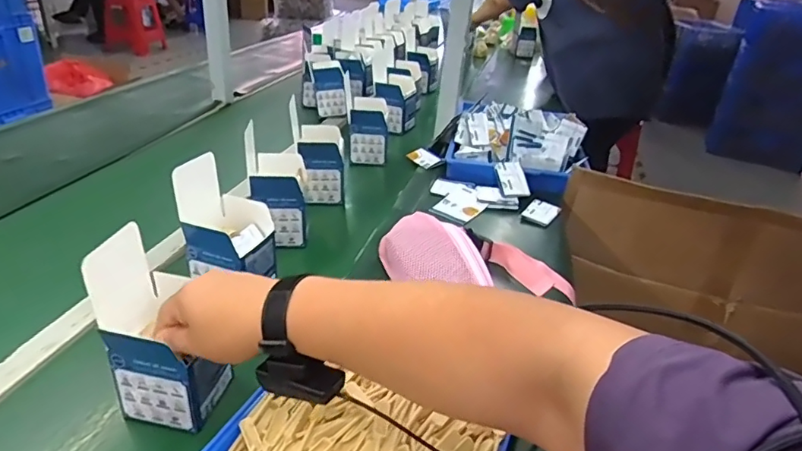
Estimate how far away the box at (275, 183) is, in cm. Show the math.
Edge pixels: (250, 120), (301, 247)
Actual size ≈ 21.1 cm
Apparent size = √((301 − 250)² + (247 − 120)²) = 137 px
Focal length ≈ 520 px
Distance from the camera = focal length × actual size / apparent size = 520 × 21.1 / 137 = 80.1 cm
